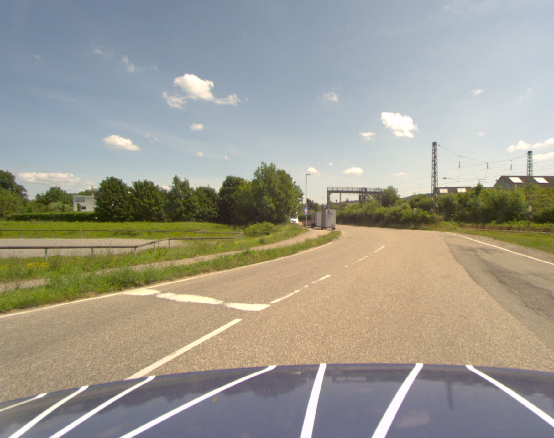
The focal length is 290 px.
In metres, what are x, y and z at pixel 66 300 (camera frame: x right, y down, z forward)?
(-4.17, 1.66, 6.61)

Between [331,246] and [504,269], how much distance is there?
10.5 meters

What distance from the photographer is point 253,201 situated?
46686 millimetres

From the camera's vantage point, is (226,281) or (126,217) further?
(126,217)

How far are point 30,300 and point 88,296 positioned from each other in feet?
3.41

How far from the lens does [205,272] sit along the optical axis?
371 inches

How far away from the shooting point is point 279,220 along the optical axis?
43.1 m

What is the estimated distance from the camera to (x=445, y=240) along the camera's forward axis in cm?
1760

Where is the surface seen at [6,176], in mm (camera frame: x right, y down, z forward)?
(-61220, -9761, 77866)

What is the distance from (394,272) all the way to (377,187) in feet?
239

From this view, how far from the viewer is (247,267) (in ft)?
35.4

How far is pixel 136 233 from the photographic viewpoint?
39.4 metres

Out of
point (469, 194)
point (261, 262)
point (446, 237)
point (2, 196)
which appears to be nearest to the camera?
point (261, 262)

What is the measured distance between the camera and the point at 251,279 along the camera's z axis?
859cm

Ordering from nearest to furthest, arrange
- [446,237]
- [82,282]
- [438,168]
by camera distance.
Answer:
[82,282], [446,237], [438,168]

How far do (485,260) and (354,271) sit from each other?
18.8ft

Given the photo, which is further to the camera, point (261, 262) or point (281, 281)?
point (261, 262)

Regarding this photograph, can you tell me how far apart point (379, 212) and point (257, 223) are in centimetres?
1875

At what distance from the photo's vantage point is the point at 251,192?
152ft

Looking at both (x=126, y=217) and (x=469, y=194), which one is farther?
(x=126, y=217)

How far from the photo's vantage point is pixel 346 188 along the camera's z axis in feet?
248

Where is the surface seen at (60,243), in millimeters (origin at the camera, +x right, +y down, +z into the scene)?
(-19702, 2266, 30479)

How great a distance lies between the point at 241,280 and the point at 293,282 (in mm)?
1611
